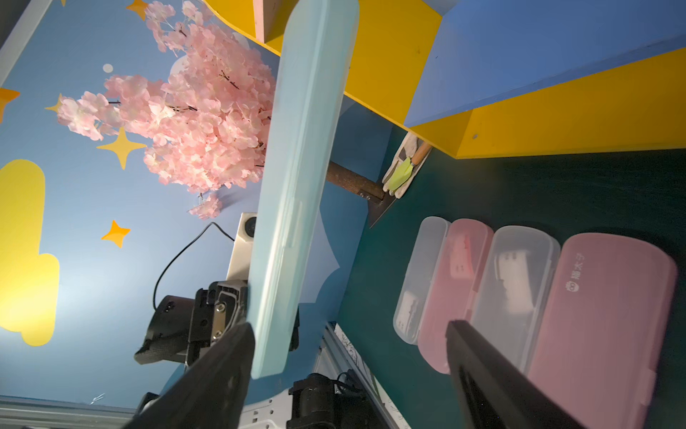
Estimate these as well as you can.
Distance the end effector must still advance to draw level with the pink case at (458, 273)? 22.6 centimetres
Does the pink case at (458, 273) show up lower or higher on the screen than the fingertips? Higher
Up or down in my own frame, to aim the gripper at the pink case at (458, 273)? Down
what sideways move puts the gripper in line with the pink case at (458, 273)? Right: 17.6 centimetres
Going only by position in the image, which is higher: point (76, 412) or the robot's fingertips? The robot's fingertips
